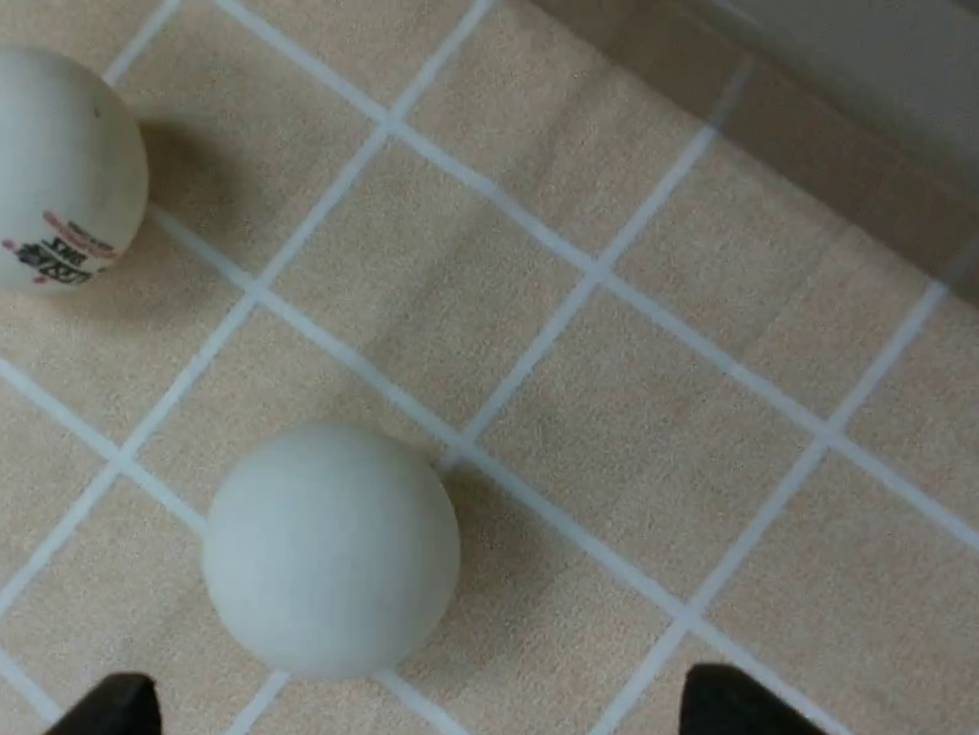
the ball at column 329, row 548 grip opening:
4 cm
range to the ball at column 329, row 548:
16 cm
